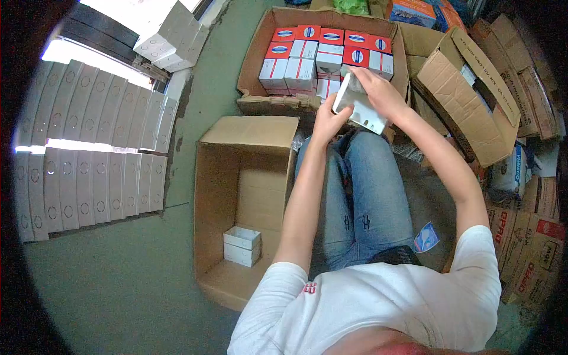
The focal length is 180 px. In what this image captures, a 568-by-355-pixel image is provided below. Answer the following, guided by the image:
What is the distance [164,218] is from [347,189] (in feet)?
1.640

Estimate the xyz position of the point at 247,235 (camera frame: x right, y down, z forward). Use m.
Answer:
(-0.195, 0.224, 0.734)

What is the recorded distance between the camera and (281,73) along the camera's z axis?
2.338ft

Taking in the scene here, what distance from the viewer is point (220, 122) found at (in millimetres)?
535

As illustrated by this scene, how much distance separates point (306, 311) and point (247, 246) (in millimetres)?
509

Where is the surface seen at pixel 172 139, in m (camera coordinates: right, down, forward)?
(-0.303, -0.106, 0.371)

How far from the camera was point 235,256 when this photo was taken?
688 mm

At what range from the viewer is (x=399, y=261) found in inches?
15.26

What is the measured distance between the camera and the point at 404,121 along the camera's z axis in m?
0.292

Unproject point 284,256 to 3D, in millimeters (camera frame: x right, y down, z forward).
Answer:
(-18, 142, 330)

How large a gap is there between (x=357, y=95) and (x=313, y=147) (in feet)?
0.585

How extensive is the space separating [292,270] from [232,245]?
0.486m

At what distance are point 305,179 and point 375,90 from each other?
0.774ft

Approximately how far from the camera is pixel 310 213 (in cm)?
37.6

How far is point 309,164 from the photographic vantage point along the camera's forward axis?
387 mm

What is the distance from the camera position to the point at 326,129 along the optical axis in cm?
37.7

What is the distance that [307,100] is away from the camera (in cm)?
58.8
